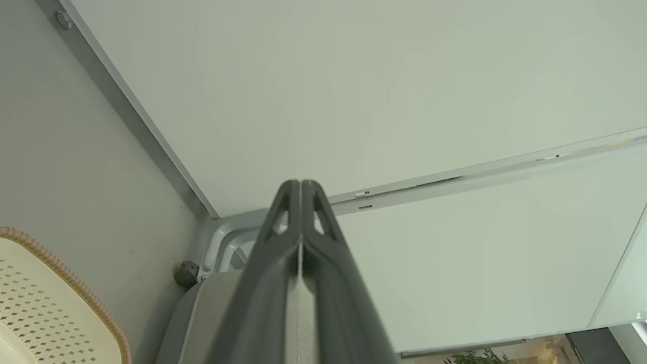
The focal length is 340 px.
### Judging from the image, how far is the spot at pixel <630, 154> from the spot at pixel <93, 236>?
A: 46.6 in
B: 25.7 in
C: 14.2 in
A

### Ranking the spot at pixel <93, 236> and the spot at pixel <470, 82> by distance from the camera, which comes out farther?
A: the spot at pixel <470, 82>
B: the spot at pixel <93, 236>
A

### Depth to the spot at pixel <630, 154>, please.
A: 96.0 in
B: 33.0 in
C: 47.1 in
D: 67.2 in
B

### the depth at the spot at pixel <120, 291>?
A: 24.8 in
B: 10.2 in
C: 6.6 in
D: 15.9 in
A

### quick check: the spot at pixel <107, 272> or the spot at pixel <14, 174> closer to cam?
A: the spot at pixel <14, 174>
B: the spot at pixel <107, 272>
A

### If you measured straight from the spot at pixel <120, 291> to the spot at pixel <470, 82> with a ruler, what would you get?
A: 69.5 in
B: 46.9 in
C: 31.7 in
C

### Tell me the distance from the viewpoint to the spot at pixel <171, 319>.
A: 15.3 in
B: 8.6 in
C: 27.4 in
C

